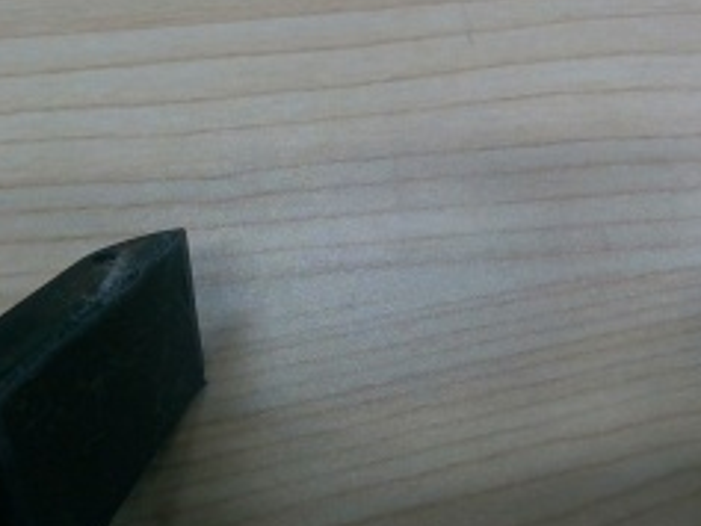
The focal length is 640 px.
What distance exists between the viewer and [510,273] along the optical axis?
4.11 inches

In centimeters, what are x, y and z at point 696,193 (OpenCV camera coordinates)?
(6.1, -1.2, 10.5)

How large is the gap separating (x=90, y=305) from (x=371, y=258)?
0.05 m

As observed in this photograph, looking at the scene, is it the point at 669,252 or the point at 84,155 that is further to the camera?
the point at 84,155

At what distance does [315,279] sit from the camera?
4.30 inches

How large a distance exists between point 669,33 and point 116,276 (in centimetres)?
10.8

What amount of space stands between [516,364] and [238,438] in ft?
0.14

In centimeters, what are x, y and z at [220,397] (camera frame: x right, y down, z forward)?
(-1.9, 2.1, 10.4)

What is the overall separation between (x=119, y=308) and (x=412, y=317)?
0.05 metres

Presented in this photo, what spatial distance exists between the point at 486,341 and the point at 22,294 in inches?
3.01

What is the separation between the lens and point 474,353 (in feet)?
0.33

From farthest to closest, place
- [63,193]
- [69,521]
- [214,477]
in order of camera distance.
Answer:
1. [63,193]
2. [214,477]
3. [69,521]

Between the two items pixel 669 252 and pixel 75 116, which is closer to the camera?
pixel 669 252

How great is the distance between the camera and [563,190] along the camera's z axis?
0.355 ft

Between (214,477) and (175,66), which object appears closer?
(214,477)

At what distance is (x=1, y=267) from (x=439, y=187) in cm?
7.5

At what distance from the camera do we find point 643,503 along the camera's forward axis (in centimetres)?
8.9

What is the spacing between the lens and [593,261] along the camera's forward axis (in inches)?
4.06

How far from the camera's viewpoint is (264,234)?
0.11 m

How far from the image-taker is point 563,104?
114 millimetres

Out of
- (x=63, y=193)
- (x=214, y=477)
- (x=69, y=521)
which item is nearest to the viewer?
(x=69, y=521)

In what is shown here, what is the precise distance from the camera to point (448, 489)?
94 millimetres

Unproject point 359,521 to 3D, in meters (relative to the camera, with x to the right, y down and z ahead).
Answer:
(0.002, 0.037, 0.095)
